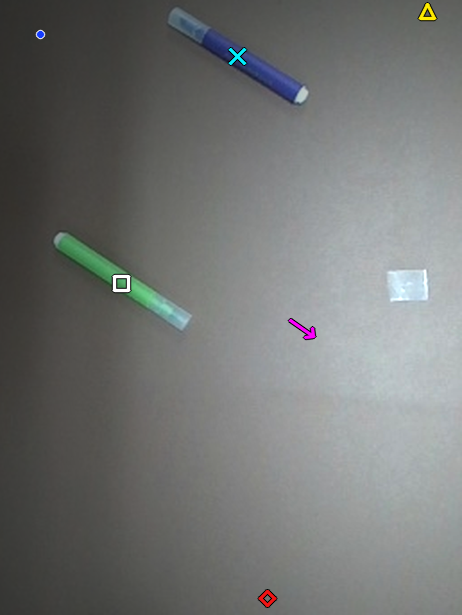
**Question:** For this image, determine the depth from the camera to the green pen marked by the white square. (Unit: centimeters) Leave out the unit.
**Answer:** 56.2

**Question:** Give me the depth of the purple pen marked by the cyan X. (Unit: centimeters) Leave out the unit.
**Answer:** 55.0

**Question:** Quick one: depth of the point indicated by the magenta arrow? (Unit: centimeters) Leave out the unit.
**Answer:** 56.3

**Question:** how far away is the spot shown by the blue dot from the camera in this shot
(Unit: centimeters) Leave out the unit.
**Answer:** 56.6

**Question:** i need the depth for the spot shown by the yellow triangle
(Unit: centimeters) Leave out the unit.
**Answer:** 54.6

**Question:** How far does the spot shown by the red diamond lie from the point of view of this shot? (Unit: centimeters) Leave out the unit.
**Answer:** 57.4

